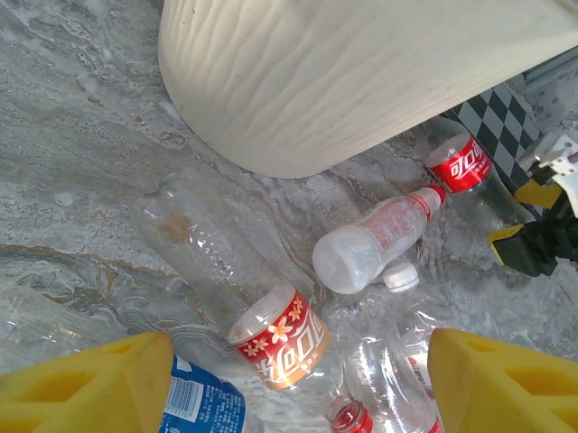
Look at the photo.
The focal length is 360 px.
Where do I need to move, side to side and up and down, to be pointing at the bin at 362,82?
right 33 millimetres, up 56 millimetres
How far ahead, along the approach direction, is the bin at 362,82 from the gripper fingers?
128 millimetres
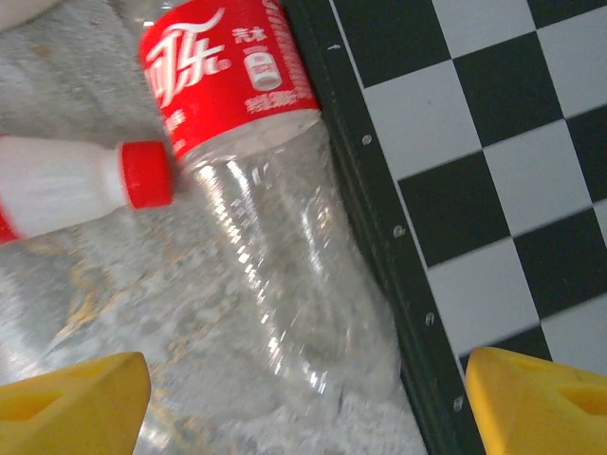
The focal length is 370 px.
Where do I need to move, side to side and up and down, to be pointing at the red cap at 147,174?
left 68 millimetres, up 25 millimetres
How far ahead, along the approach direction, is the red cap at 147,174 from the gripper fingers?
83 millimetres
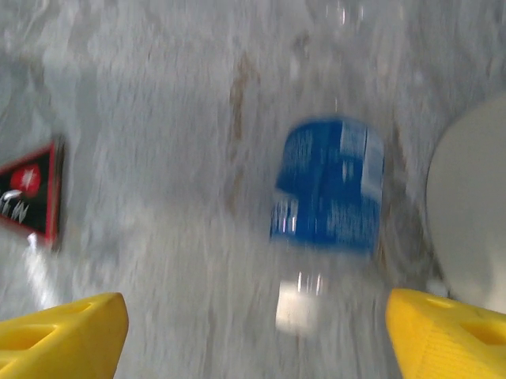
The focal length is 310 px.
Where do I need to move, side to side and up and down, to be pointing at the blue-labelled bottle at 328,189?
right 37 millimetres, up 5 millimetres
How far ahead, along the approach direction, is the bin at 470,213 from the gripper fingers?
148 millimetres
